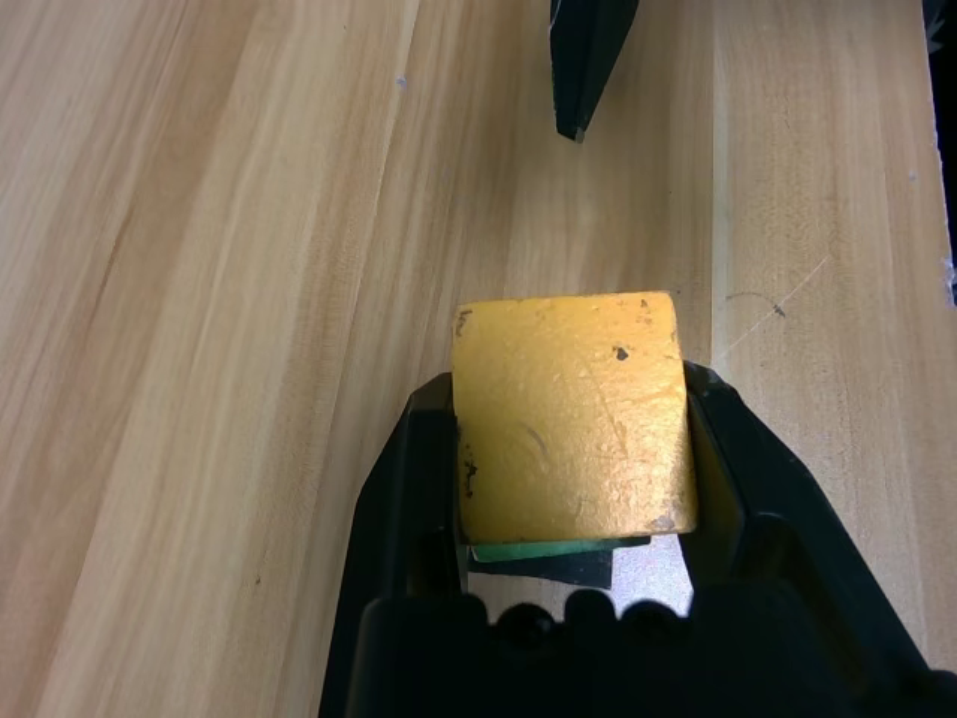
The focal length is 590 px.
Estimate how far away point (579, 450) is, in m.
0.101
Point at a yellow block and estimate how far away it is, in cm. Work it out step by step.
Position in the image: (570, 382)
Opposite edges: (565, 298), (580, 538)
Size in the image = sqrt((580 - 565)**2 + (538 - 298)**2) = 240 px
True size ~ 4.2 cm
Depth = focal length * true size / size in the image = 590 * 4.2 / 240 = 10.3 cm
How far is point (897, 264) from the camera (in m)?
0.232
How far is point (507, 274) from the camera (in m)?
0.244
